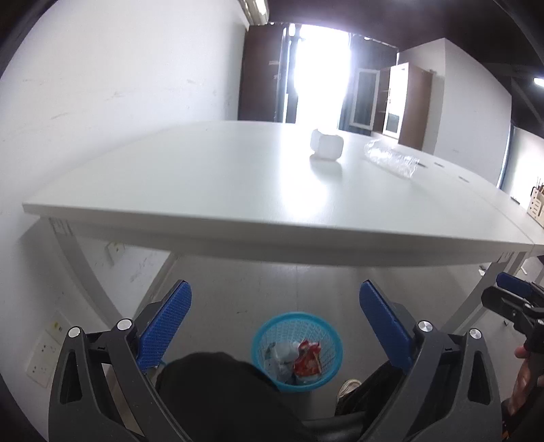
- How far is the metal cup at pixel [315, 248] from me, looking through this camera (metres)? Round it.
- Not in this picture
- From the viewpoint of this shot, is point [110, 267] under 0.3 m away? Answer yes or no.
- No
